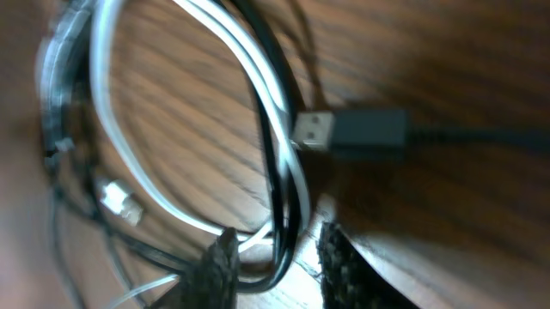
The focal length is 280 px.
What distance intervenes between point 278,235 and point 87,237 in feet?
0.560

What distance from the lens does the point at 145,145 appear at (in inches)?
5.80

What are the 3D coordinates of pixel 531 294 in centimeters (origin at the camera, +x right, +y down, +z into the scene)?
(7.4, 4.1, 7.9)

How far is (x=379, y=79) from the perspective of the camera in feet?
0.281

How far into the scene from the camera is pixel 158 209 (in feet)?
0.507

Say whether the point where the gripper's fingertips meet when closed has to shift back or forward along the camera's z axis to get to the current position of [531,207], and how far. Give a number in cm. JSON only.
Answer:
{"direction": "back", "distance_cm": 2.0}

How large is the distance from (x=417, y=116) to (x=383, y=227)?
3.9 cm

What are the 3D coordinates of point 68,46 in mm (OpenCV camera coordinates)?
(-112, -59, 152)

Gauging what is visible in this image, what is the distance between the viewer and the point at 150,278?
175 millimetres

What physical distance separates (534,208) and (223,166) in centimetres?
10.5

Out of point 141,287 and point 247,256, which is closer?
point 247,256

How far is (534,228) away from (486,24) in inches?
2.22

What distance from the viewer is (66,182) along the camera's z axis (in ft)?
0.656

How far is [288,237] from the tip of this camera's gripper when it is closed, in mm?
17

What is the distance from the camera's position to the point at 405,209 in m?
0.091

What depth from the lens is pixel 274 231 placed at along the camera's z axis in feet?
0.365

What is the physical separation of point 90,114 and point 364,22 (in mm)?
159

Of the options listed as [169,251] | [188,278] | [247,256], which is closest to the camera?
[188,278]

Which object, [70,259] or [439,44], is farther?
[70,259]

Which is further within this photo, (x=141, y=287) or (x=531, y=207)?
(x=141, y=287)

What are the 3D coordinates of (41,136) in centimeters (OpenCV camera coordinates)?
(-16.9, -1.2, 20.2)

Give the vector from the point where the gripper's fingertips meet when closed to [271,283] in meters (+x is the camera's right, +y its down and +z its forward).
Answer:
(0.000, 0.022, 0.027)

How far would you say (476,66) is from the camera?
2.90 inches

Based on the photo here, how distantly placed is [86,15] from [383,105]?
0.495ft

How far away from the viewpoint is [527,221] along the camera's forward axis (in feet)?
0.249

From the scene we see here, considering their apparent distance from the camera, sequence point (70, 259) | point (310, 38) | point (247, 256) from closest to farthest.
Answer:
1. point (310, 38)
2. point (247, 256)
3. point (70, 259)

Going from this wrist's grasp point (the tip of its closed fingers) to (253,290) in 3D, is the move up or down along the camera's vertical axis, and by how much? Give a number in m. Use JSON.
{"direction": "down", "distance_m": 0.029}
